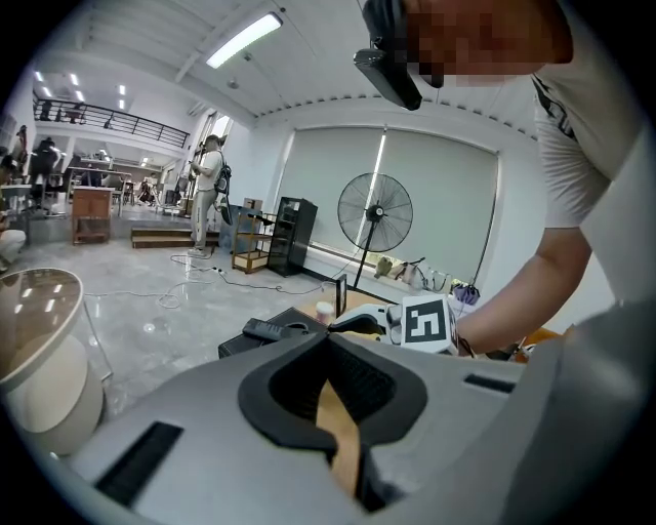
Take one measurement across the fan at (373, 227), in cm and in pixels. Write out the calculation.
Actual size ≈ 69.8 cm
Edges: (345, 234), (411, 219)
Size in pixels = √((411 − 345)² + (234 − 219)²) = 68 px
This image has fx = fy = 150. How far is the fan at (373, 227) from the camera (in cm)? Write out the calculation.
Depth = focal length × actual size / size in pixels = 150 × 69.8 / 68 = 154.0 cm
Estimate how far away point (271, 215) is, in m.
2.425
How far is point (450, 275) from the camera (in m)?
1.674
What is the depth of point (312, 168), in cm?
250.1
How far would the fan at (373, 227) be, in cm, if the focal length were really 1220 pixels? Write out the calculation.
Depth = focal length × actual size / size in pixels = 1220 × 69.8 / 68 = 1252.3 cm
